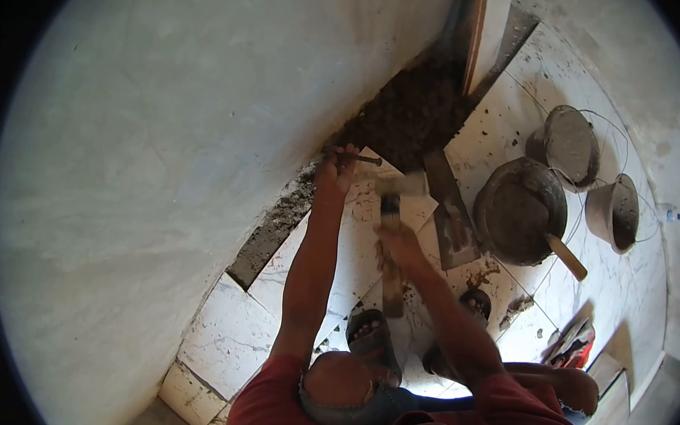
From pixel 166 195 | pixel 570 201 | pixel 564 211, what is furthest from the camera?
pixel 570 201

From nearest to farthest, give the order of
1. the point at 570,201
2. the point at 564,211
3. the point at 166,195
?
1. the point at 166,195
2. the point at 564,211
3. the point at 570,201

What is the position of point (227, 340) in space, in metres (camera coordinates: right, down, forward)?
(-0.370, 0.400, 0.626)

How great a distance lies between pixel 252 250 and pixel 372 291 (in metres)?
0.338

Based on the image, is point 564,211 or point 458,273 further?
point 458,273

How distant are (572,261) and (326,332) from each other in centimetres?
62.5

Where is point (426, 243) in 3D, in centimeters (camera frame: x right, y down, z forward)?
(20.8, 7.4, 55.2)

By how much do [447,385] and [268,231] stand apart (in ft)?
2.355

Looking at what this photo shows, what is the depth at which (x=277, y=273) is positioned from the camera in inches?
23.54

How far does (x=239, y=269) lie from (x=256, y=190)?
331mm

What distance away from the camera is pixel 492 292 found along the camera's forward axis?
535mm

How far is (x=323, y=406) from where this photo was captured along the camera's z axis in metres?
0.197

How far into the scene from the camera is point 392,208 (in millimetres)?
451

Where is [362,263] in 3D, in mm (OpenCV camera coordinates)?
(54, 121, 566)

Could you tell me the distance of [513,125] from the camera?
521mm

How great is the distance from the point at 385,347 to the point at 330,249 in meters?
0.306

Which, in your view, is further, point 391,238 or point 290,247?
point 290,247

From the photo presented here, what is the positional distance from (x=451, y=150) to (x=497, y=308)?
1.510 feet

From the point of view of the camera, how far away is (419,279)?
0.368 metres

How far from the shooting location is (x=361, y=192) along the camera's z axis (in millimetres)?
570

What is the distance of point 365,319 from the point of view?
0.563 m

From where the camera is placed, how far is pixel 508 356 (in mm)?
525

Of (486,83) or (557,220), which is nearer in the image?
(557,220)
